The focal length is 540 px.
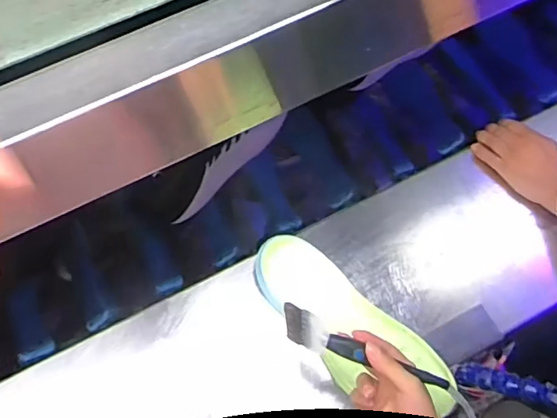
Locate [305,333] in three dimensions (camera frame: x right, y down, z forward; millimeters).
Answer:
(27, 123, 532)

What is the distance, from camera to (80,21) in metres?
0.350

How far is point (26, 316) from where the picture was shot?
78.1cm

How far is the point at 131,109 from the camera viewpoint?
2.775ft

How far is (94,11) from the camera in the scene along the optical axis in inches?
13.86

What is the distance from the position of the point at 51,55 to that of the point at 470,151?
603 millimetres

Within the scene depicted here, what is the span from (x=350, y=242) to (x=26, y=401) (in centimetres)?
45.8

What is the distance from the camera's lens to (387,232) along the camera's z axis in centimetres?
73.4

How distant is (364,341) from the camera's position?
0.521m

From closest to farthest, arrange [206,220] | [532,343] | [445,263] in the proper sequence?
[445,263]
[206,220]
[532,343]

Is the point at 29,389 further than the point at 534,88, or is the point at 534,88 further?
the point at 534,88

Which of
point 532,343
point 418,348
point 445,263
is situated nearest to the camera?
point 418,348

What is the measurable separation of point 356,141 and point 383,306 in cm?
33.8

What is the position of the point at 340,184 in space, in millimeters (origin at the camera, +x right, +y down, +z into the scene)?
(100, -39, 865)

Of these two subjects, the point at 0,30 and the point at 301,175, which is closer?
the point at 0,30

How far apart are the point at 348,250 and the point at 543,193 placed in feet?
0.877

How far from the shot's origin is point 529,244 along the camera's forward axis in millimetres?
728

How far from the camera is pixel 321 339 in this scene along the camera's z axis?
1.738ft

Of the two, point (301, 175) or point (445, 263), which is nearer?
point (445, 263)

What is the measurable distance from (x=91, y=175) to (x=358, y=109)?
0.443 meters

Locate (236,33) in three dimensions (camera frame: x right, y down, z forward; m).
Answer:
(-0.026, -0.109, 0.335)

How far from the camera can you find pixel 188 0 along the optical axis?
0.357m

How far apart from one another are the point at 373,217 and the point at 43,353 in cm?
48.9
